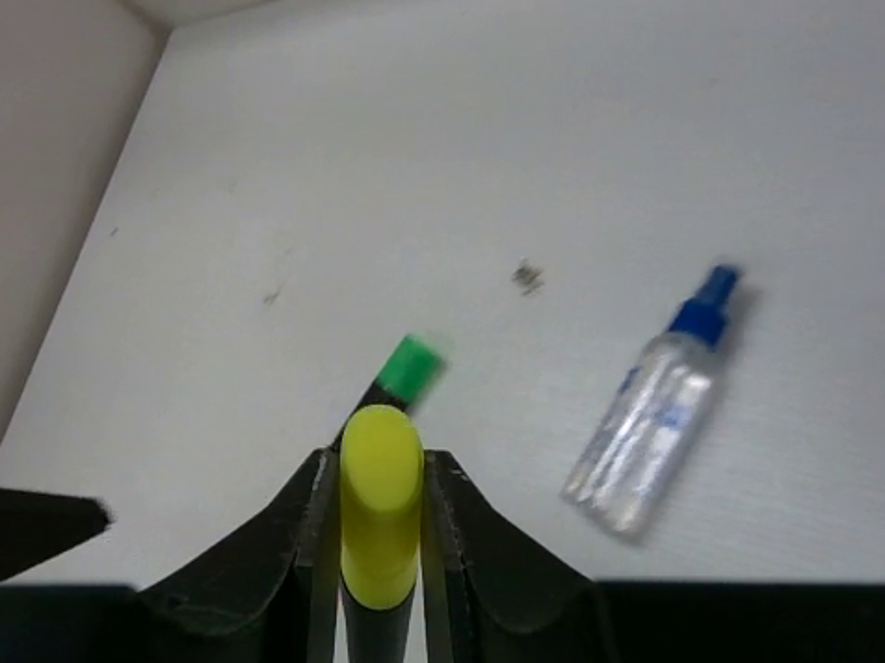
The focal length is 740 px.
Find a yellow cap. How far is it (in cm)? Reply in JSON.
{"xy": [380, 442], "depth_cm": 13.3}
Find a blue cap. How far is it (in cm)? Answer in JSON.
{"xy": [703, 320], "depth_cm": 32.2}
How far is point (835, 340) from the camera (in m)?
0.31
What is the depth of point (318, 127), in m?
0.56
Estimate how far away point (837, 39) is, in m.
0.35
